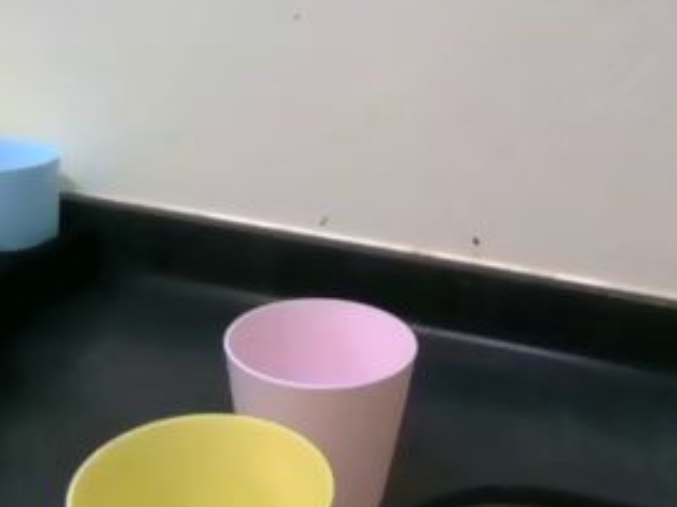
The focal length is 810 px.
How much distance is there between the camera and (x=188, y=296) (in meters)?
0.538

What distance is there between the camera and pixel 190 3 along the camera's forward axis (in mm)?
518

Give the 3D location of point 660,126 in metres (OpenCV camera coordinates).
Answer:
(0.185, -0.072, 0.452)

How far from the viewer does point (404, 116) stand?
0.498 m

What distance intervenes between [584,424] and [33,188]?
0.348 meters

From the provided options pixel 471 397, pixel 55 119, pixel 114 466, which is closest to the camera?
pixel 114 466

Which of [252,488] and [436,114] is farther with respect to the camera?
[436,114]

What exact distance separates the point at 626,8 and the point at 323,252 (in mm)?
229

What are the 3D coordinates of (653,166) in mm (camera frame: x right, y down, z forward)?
(184, -51, 459)

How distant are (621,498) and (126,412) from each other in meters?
0.245

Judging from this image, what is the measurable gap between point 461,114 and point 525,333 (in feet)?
0.456

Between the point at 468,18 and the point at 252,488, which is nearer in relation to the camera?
the point at 252,488

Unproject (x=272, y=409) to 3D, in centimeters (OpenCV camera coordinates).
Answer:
(-2.4, 5.8, 29.8)

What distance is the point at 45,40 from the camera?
0.558 m

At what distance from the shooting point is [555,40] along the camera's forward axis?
1.499 ft

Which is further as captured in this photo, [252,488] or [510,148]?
[510,148]

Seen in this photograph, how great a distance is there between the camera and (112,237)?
56.7 centimetres

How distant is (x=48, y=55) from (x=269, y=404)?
0.359 m

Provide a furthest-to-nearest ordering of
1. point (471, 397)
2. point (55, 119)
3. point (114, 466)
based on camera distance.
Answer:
point (55, 119), point (471, 397), point (114, 466)

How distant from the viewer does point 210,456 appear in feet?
0.884

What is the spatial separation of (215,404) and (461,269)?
0.574 feet

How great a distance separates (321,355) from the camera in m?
0.357

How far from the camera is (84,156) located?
576mm
